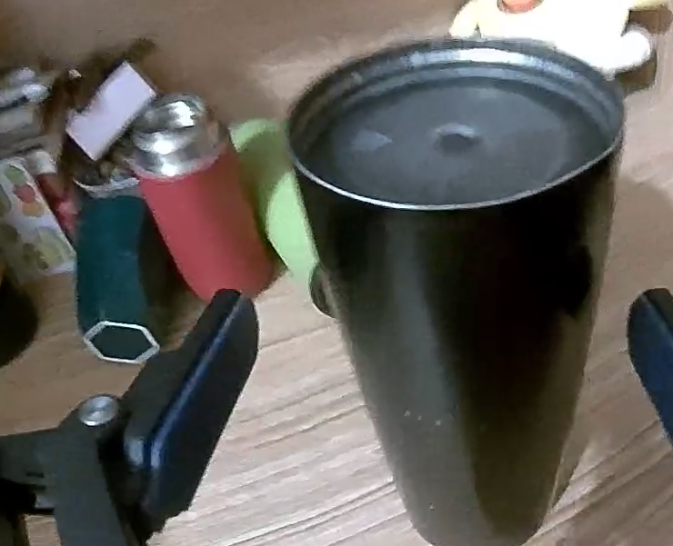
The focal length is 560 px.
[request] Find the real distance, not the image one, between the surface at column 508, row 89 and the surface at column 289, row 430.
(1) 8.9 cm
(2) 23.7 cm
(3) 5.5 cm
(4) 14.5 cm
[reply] (2) 23.7 cm
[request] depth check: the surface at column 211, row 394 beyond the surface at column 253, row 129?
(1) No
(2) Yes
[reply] (1) No
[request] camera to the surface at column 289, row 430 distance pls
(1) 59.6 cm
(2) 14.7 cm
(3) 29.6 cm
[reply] (3) 29.6 cm
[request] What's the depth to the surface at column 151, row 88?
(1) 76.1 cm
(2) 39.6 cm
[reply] (2) 39.6 cm
